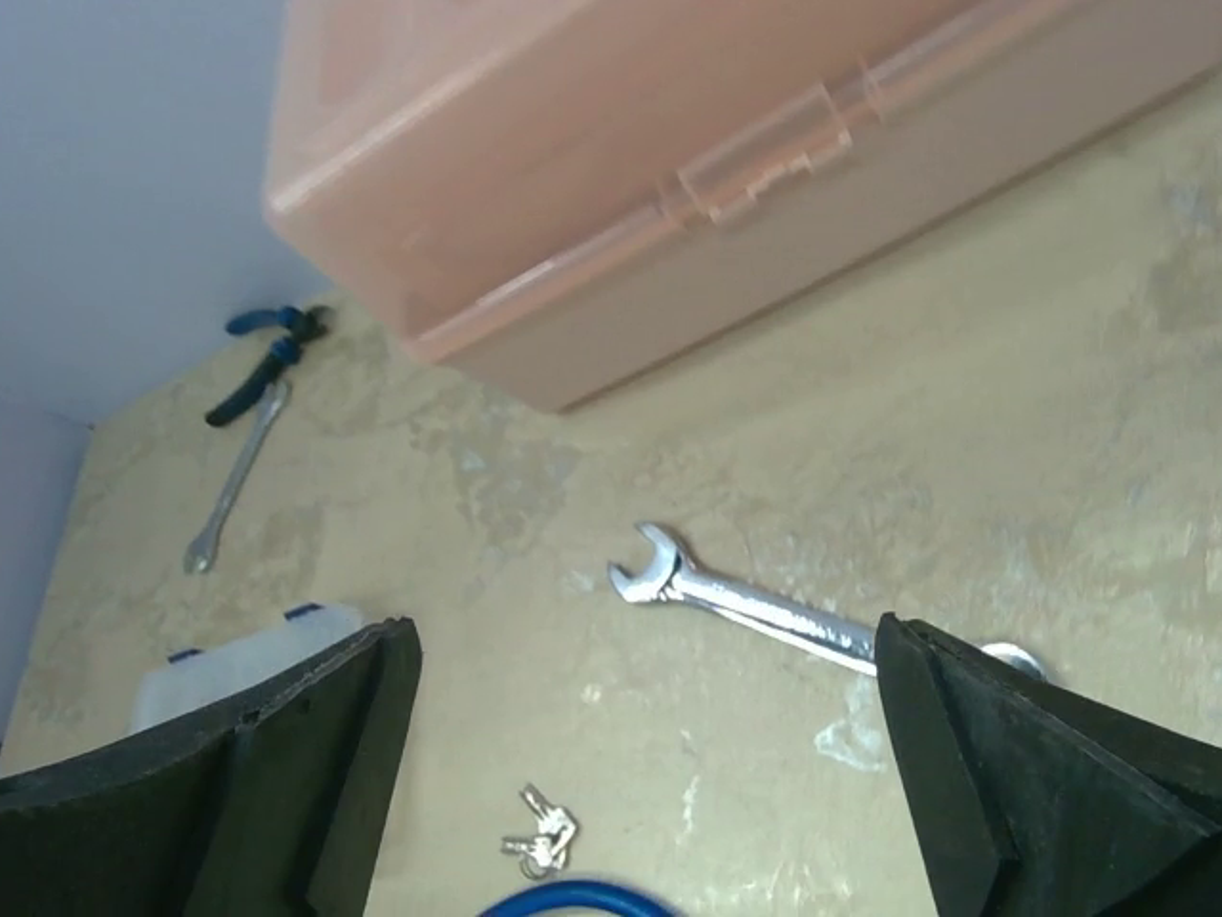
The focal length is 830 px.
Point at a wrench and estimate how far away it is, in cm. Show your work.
Pixel: (201, 549)
Edge pixels: (191, 574), (278, 381)
Size in pixels = √((278 - 191)² + (574 - 381)²) = 212 px
Physical size ≈ 17.2 cm
Distance = focal length × physical size / size in pixels = 830 × 17.2 / 212 = 67.3 cm
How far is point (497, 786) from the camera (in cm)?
43.6
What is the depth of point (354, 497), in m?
0.592
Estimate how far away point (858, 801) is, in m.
0.342
